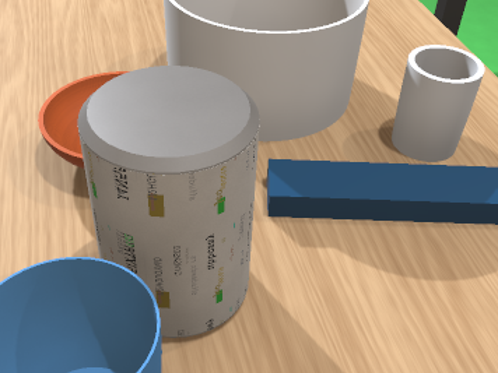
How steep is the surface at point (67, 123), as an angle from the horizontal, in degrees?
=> 46 degrees
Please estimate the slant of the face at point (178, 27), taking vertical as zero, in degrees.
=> 1 degree
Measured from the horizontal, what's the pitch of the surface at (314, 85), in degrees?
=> 89 degrees
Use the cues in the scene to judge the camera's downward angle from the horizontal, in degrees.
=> 41 degrees
